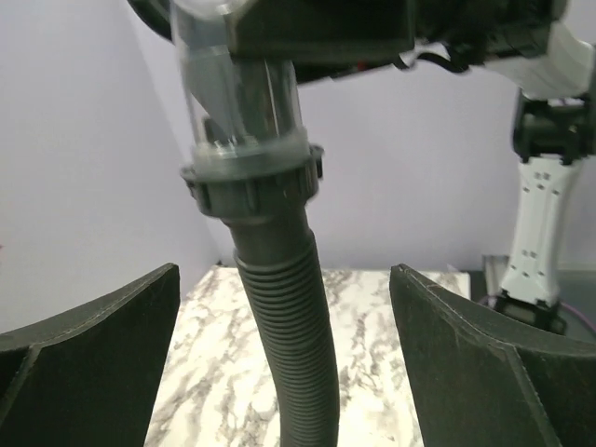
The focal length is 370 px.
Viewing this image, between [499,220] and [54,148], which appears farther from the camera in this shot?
[499,220]

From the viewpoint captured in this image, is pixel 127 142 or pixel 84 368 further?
pixel 127 142

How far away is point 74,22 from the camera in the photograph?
725mm

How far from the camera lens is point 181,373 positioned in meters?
0.737

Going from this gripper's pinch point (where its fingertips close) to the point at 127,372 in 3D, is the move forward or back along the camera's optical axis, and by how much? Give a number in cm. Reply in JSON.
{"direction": "back", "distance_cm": 4.6}

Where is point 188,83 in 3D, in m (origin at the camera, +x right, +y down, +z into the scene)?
(-0.048, -0.062, 0.156)

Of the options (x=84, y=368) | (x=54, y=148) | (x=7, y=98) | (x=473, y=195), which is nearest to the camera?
(x=84, y=368)

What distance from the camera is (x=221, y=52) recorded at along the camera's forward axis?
0.142 metres

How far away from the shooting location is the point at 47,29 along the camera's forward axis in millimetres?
679

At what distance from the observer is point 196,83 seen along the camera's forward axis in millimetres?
152

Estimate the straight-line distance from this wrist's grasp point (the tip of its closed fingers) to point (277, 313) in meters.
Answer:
0.036

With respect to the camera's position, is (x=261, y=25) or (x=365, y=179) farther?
(x=365, y=179)

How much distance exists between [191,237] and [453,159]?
2.320 ft

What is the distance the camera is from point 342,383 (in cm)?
63.4

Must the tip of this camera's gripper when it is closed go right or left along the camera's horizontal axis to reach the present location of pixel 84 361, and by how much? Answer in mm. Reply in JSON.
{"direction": "left", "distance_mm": 44}

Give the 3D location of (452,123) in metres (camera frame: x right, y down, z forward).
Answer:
(0.301, -0.207, 0.718)

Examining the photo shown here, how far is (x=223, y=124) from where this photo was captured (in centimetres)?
15.3

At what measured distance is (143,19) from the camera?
167mm

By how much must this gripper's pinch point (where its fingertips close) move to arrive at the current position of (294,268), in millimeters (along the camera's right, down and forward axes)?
(4, 1, 29)

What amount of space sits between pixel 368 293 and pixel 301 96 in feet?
1.522

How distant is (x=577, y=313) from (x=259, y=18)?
0.754m

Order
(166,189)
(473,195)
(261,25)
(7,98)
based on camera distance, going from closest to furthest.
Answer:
(261,25)
(7,98)
(473,195)
(166,189)

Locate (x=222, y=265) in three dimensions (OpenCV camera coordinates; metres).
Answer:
(-0.249, 0.120, 1.159)

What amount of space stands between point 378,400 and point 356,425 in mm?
55

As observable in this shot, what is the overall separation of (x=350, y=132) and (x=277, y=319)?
682 mm

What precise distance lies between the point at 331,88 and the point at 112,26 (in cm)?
51.2

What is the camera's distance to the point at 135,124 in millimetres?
860
